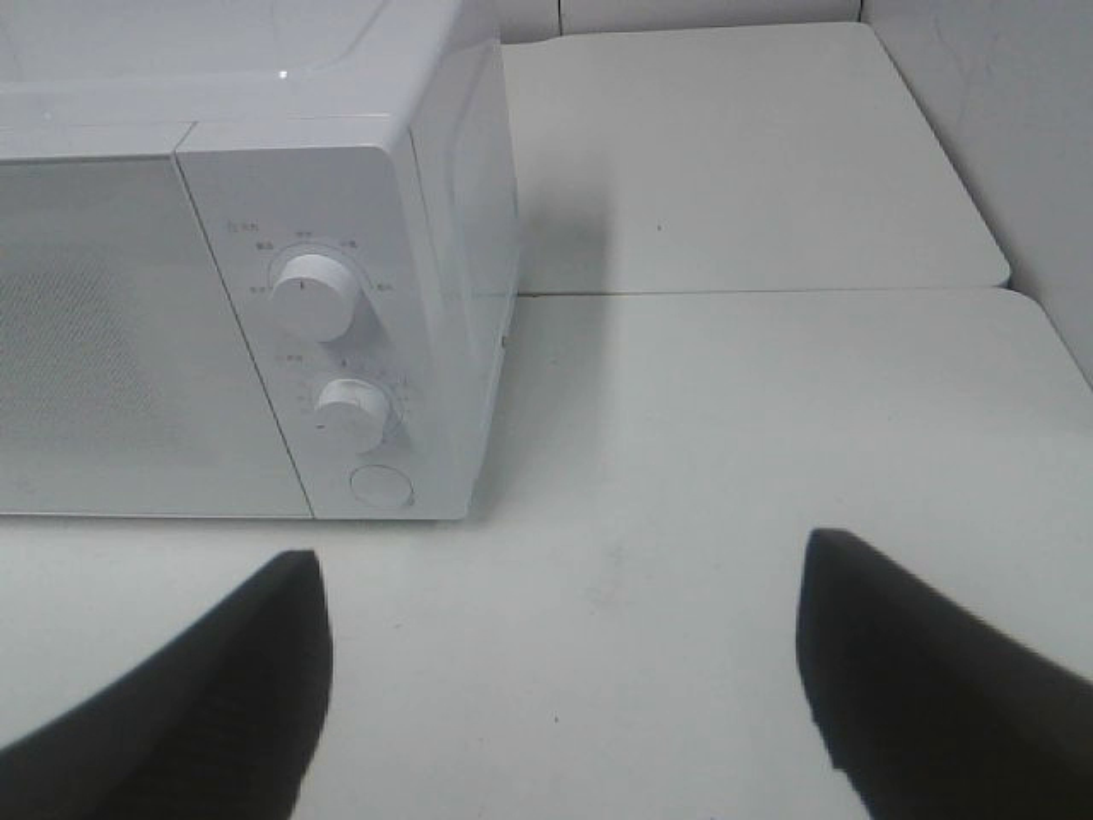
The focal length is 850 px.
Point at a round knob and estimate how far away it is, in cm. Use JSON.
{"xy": [316, 291], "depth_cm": 35.3}
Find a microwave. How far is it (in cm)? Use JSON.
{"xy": [260, 255], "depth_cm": 35.5}
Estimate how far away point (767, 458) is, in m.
0.509
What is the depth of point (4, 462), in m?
0.458
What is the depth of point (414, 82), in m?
0.361
